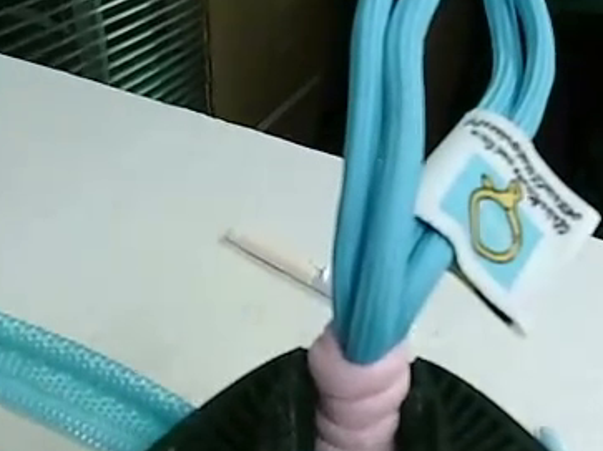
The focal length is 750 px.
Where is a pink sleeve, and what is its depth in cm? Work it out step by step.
Location: (354, 425)
Endpoints: (315, 408), (399, 422)
Span in the image = sqrt((399 - 315)**2 + (422 - 408)**2) = 85 px
Actual span ~ 1.5 cm
Distance = focal length * actual span / span in the image = 750 * 1.5 / 85 = 13.2 cm
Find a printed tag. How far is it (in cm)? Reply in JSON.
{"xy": [507, 209], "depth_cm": 13.8}
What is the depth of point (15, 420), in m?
0.324
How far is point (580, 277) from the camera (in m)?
0.437
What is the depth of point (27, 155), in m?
0.454
